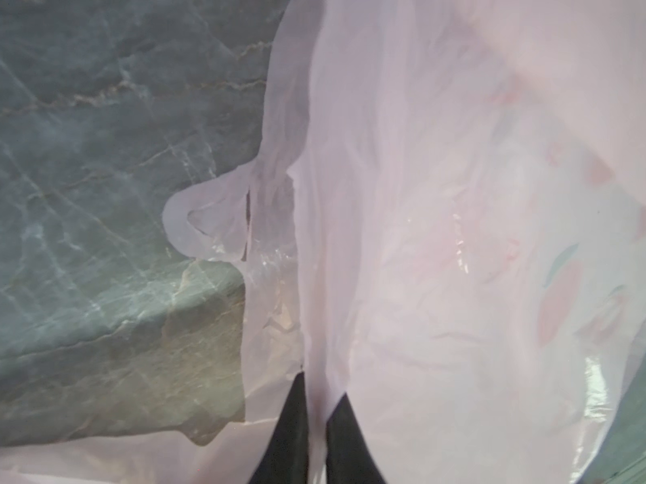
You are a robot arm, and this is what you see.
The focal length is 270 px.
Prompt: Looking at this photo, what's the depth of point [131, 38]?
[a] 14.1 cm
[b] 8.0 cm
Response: b

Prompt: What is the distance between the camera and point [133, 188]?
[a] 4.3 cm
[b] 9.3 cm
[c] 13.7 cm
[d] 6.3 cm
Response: b

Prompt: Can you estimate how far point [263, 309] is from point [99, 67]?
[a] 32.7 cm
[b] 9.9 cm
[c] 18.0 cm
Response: b

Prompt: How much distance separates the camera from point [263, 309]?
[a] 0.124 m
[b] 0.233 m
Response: a

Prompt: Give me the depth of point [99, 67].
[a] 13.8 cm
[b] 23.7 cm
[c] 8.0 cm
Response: c

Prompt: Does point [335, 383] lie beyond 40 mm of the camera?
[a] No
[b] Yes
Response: b

